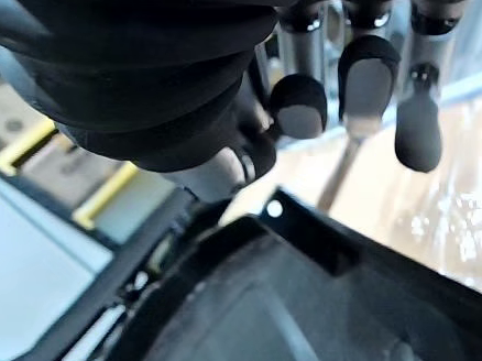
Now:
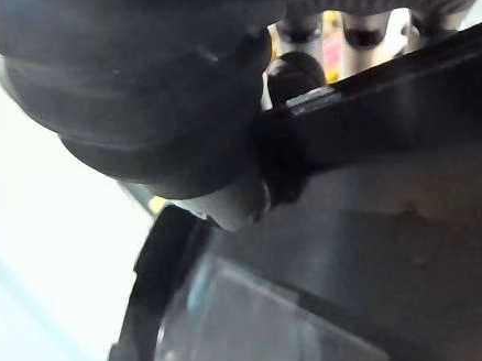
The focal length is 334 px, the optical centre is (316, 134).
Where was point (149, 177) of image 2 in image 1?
on the gripper
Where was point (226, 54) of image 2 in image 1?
on the gripper
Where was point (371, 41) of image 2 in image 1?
on the gripper
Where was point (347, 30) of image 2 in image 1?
on the gripper
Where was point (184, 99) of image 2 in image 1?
on the gripper
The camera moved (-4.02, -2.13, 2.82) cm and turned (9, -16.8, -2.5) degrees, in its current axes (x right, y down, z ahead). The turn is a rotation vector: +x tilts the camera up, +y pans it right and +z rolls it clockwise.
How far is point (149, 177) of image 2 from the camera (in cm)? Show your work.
Match in image 1: it moves with the camera, so can't triangulate
Depth ≈ 7.6 cm
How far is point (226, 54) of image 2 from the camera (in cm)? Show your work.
Match in image 1: it moves with the camera, so can't triangulate
Depth ≈ 6.5 cm
